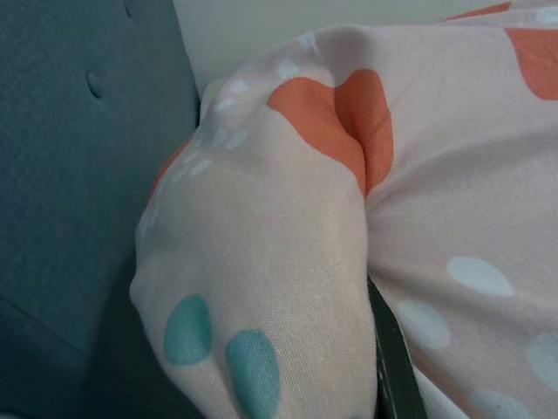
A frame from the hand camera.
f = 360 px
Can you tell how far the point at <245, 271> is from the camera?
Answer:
about 7.3 centimeters
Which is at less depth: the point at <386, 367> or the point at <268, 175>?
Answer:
the point at <386, 367>
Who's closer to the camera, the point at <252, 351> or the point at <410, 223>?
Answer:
the point at <252, 351>
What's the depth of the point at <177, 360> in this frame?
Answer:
about 7.3 centimeters
